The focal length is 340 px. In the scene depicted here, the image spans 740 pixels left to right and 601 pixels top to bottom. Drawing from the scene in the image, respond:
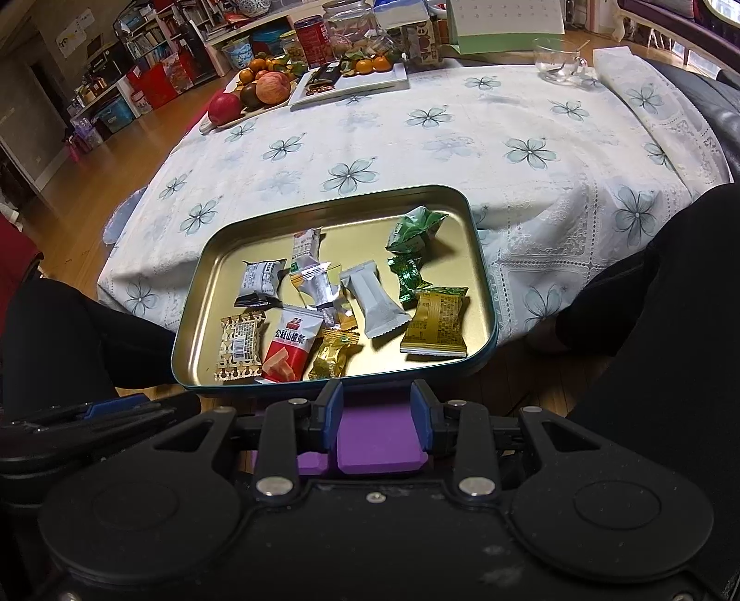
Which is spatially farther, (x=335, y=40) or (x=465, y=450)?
(x=335, y=40)

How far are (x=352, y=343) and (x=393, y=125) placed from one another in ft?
1.28

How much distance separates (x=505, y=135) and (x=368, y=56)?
46.8 cm

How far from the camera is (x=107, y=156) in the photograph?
2049mm

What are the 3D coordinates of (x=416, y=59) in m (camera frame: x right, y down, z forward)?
(0.083, -0.525, 0.608)

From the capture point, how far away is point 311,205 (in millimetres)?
374

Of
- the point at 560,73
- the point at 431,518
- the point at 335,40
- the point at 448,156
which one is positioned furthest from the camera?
the point at 335,40

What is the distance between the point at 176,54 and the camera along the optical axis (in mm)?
1941

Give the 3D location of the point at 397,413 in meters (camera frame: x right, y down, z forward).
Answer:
(0.016, 0.091, 0.276)

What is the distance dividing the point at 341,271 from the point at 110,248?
2.229ft

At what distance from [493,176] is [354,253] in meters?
0.20

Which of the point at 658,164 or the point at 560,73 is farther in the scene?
the point at 560,73

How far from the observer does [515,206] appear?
0.36 m

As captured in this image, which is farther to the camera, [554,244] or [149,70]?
[149,70]

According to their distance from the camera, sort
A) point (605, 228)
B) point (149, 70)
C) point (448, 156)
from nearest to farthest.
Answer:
point (605, 228)
point (448, 156)
point (149, 70)

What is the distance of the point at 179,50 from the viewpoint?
195.3 centimetres

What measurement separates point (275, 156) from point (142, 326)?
0.34 meters

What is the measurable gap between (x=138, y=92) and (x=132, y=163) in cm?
130.9

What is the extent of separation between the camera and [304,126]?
569 millimetres

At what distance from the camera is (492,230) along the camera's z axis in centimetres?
36.9

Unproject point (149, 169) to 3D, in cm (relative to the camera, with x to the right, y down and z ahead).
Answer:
(-127.2, -74.2, 150.4)

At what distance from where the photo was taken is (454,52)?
2.063ft

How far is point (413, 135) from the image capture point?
0.48 metres
